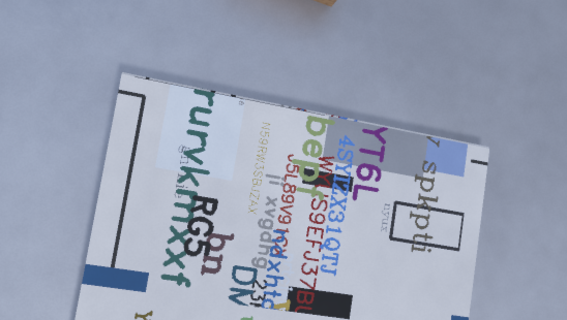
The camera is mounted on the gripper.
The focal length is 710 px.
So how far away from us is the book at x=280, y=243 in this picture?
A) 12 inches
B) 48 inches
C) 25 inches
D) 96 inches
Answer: A
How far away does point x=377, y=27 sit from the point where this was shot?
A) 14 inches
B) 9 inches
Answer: A
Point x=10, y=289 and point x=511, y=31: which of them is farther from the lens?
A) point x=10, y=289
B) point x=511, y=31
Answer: B
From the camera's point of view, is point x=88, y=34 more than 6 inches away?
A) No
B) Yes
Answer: B
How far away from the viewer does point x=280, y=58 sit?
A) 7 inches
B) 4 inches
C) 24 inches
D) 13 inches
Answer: D
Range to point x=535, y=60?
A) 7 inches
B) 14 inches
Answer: B
